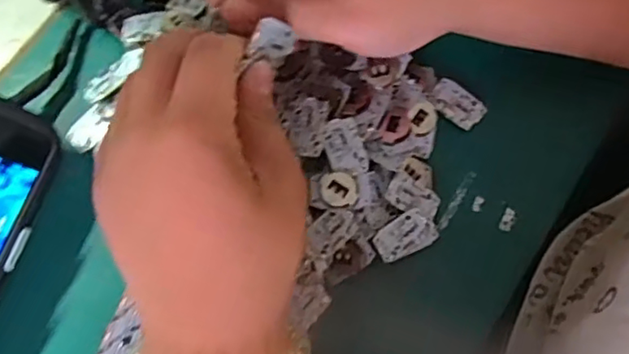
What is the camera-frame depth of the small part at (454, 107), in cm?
32.9
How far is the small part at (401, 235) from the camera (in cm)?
30.4
